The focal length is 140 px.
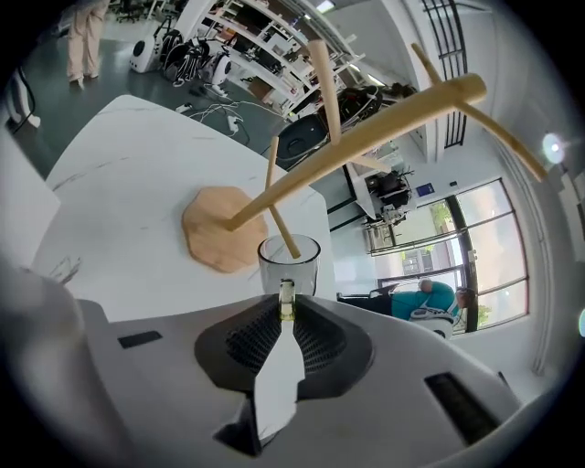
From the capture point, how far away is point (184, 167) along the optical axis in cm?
20.8

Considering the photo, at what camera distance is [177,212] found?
18.8cm

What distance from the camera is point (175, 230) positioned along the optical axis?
7.10 inches

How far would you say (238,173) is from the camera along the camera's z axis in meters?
0.293

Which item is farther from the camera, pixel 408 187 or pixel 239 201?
pixel 408 187

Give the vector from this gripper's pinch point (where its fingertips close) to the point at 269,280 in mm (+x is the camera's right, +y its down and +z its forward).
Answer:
(-13, -5, 16)

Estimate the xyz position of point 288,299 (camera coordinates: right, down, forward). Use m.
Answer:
(-0.001, 0.054, 0.098)

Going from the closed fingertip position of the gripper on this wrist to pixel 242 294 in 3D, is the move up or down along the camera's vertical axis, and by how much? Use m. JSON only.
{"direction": "down", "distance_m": 0.066}

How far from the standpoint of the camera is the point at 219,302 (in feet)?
0.649

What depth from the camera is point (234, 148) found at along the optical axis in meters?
0.302

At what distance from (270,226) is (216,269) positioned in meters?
0.151

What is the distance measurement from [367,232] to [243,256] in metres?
4.128

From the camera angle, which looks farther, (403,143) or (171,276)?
(403,143)

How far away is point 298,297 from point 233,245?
0.170 m

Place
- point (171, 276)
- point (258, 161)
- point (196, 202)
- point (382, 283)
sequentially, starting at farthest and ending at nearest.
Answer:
point (382, 283) > point (258, 161) > point (196, 202) > point (171, 276)

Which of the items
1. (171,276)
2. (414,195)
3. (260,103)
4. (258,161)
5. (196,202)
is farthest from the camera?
(414,195)

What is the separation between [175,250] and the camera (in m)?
0.173

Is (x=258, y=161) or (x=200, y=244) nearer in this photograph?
(x=200, y=244)

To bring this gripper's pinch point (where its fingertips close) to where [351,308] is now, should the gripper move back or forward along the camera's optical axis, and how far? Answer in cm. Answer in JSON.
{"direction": "back", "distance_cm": 2.8}

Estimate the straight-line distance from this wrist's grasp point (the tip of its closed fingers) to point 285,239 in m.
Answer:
0.053

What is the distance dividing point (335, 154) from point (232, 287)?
244 mm

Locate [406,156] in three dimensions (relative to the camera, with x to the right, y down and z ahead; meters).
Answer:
(3.295, -2.049, 2.958)

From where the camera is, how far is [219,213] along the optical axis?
8.99 inches

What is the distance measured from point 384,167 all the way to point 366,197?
1.496m

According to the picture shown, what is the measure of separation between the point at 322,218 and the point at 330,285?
0.237 metres

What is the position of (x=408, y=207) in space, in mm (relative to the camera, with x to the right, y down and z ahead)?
(3073, -546, 2931)

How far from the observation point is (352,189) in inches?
45.10
